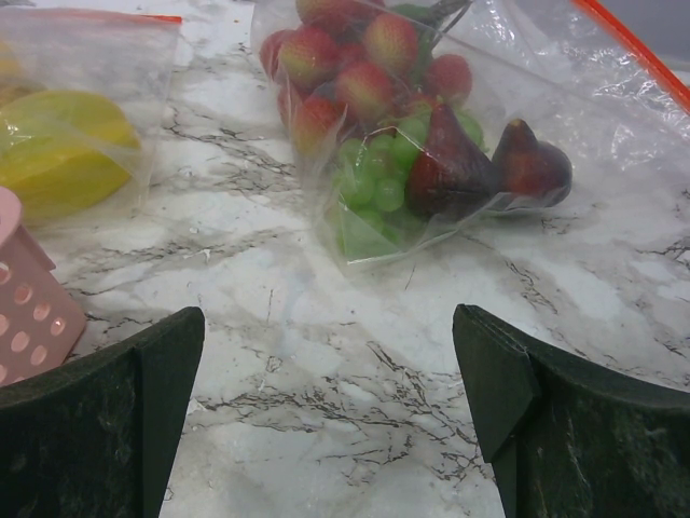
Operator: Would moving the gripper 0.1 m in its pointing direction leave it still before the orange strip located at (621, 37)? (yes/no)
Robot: Yes
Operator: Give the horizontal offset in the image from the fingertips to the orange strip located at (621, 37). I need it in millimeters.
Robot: 198 mm to the right
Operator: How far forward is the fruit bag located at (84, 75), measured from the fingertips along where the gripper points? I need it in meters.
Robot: 0.259 m
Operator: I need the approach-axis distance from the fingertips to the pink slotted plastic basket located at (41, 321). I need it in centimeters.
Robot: 1.9 cm
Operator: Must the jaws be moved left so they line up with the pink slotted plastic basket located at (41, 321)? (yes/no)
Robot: Yes
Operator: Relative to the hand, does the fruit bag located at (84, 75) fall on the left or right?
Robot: Left
